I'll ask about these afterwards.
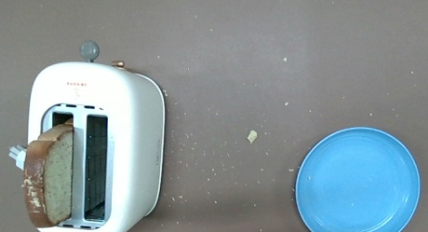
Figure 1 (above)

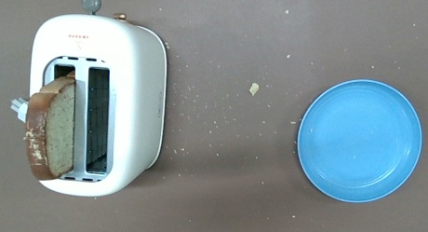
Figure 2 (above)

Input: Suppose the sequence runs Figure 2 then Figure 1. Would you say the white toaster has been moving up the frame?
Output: No
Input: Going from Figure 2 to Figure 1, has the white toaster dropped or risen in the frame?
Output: Dropped
